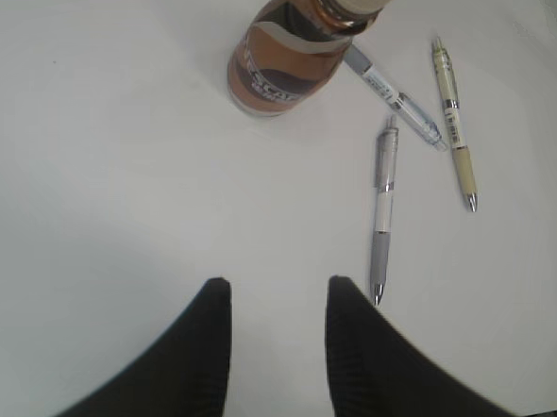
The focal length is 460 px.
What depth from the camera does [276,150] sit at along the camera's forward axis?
1.131 feet

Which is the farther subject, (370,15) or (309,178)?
(309,178)

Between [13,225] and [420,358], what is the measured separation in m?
0.275

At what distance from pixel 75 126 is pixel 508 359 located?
0.387 metres

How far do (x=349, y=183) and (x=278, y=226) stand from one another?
68mm

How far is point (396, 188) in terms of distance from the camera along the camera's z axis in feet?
1.240

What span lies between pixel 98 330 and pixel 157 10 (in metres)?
0.219

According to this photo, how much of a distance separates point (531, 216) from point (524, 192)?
0.022 m

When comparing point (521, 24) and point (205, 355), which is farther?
point (521, 24)

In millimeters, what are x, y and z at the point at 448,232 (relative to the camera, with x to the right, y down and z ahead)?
(142, 20, 392)

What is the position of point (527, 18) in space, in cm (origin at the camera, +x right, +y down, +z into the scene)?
(23.2, -17.8, 43.5)

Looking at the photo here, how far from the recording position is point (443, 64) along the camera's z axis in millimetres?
396

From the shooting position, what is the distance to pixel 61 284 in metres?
0.292

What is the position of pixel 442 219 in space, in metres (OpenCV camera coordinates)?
(0.136, 0.009, 0.391)

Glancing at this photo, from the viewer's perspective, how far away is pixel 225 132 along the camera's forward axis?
13.08 inches

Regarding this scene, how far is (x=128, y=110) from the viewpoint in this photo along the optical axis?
1.019 ft

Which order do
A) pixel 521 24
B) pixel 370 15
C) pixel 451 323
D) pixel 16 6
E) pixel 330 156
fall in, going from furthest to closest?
pixel 521 24 > pixel 451 323 > pixel 330 156 > pixel 16 6 > pixel 370 15

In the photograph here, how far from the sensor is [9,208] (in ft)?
0.932

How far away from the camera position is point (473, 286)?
0.398m

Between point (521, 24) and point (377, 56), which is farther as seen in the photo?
point (521, 24)

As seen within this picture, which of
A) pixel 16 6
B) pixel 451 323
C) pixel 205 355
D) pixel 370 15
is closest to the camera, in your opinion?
pixel 205 355

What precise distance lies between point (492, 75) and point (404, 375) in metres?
0.408

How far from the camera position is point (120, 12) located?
12.29 inches
